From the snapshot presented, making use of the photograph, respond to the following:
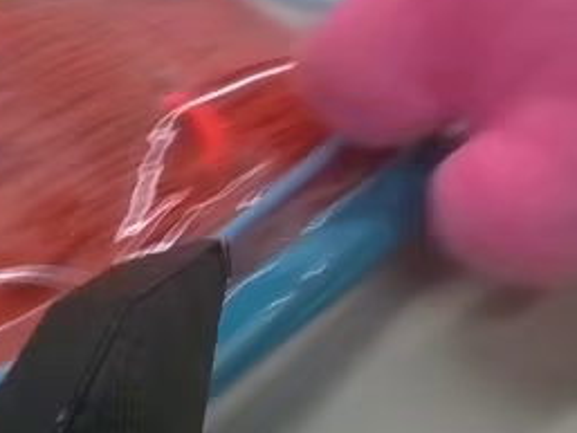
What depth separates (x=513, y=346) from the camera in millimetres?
176

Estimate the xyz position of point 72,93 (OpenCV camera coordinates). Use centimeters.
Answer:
(-4.8, -2.8, 20.9)

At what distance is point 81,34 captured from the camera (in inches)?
9.18

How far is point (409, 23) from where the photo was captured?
0.553 feet

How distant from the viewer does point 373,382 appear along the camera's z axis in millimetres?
174

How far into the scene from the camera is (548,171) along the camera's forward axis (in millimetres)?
152

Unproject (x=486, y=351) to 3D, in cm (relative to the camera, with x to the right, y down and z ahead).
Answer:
(4.0, 2.7, 17.6)

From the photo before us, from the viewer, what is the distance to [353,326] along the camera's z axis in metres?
0.185

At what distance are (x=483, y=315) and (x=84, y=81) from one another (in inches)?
4.15

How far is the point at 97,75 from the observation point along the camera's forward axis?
0.706 feet

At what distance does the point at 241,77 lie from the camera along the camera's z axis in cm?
21.0

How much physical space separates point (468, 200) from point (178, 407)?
85 mm

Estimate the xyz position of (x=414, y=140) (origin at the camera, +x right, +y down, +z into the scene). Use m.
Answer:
(0.027, -0.016, 0.186)

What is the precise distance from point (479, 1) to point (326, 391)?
80mm

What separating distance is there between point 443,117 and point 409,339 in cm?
4.6

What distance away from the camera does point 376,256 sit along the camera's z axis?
18.1 centimetres
